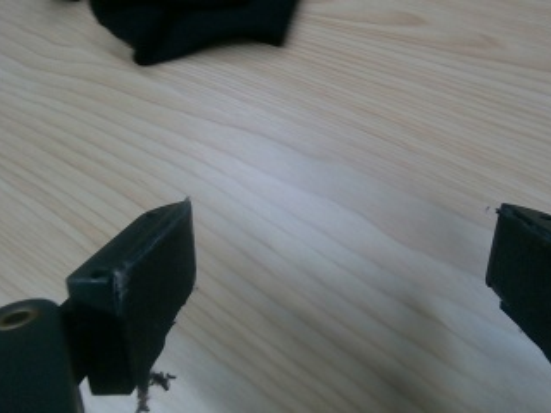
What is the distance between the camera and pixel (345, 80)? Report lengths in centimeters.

About 17.0 centimeters

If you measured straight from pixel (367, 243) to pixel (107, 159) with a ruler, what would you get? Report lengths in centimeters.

About 11.6 centimeters

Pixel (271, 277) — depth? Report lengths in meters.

About 0.132 meters

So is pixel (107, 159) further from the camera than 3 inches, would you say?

Yes

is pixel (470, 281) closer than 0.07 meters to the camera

No

